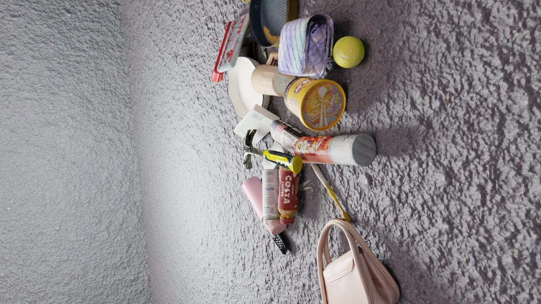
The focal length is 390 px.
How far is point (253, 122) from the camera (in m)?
1.165
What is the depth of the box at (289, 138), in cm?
106.6
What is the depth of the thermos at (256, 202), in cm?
121.3
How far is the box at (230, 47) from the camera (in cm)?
121.1
